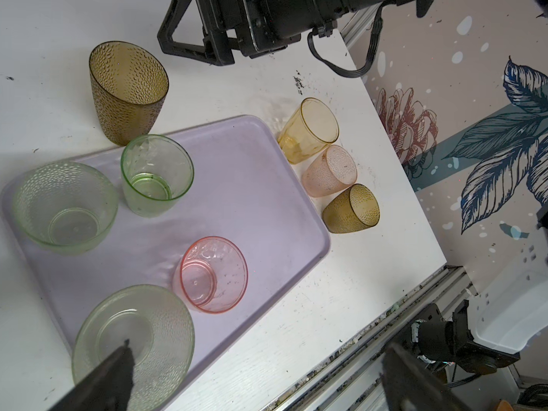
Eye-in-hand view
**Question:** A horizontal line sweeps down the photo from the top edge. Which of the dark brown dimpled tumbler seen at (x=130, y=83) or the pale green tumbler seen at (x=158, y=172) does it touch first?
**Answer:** the dark brown dimpled tumbler

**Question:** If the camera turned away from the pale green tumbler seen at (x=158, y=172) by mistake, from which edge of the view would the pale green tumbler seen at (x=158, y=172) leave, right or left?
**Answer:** left

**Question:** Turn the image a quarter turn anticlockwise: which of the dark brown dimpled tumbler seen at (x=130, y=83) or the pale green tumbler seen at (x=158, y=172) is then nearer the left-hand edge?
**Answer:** the dark brown dimpled tumbler

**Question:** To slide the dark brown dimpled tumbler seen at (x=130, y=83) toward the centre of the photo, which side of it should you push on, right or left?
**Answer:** left

